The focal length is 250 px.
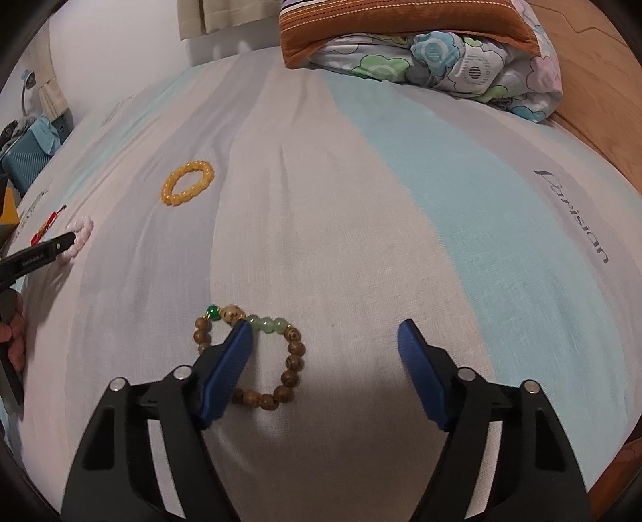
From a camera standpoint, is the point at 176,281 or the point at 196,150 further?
the point at 196,150

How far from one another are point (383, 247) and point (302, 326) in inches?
2.72

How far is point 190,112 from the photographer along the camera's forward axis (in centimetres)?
37.7

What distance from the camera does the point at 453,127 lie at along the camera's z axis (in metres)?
0.28

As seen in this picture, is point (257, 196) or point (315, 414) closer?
point (315, 414)

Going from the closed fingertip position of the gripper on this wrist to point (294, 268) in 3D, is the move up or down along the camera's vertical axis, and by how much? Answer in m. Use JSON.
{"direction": "up", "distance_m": 0.032}

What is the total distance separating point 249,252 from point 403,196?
120 millimetres

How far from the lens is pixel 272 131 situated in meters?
0.27

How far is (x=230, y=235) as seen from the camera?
16.0 cm

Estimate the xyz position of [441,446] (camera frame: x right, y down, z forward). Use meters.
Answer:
(0.053, 0.087, 0.082)

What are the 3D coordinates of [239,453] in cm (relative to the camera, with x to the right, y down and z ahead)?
(-4.1, 9.0, 8.4)

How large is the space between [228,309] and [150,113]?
2.174ft

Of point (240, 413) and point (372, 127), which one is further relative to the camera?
point (372, 127)

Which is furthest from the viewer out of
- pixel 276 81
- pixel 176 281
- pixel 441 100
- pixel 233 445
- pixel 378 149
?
pixel 276 81

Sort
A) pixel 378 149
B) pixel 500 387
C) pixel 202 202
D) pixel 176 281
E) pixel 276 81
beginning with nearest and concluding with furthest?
pixel 500 387, pixel 176 281, pixel 202 202, pixel 378 149, pixel 276 81

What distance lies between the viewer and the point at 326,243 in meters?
0.15

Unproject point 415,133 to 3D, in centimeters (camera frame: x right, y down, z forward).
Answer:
(10.4, -15.3, 25.6)

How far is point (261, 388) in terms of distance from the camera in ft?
0.34

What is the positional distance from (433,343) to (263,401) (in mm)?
88

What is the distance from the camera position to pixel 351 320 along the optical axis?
0.12 m

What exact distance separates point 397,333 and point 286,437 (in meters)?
0.07

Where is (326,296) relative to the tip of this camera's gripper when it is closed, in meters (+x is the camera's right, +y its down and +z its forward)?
(-0.002, -0.018, 0.003)

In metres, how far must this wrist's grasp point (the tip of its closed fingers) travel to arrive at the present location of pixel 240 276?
0.06

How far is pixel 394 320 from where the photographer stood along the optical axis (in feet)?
0.40

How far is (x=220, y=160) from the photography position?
0.744ft

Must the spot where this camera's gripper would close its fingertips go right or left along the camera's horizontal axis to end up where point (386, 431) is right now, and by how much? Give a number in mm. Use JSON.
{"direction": "right", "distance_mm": 25}

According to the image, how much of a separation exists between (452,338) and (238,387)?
0.365ft
